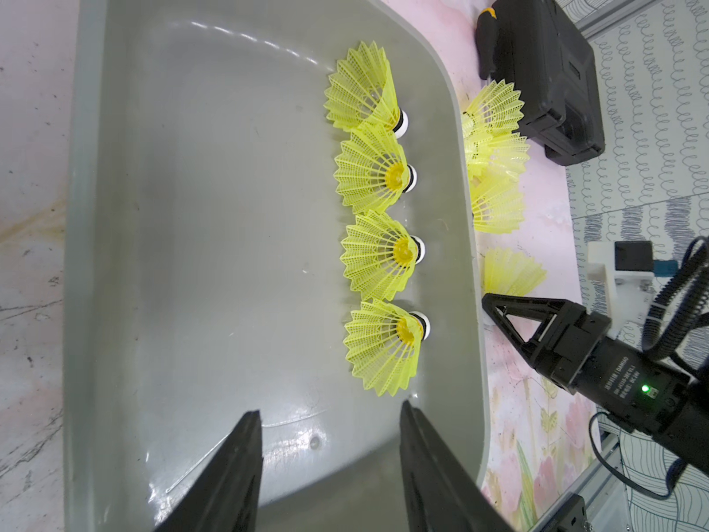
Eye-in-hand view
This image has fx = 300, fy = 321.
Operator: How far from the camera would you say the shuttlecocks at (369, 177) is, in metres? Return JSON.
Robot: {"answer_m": 0.263}
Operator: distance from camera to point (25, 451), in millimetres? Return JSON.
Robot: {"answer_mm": 128}
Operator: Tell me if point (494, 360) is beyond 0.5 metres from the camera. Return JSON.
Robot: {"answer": false}
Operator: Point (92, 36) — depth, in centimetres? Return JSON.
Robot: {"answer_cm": 10.7}
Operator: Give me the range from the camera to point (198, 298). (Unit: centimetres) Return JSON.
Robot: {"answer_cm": 17.6}
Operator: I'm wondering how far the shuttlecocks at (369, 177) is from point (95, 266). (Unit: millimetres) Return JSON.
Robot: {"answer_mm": 207}
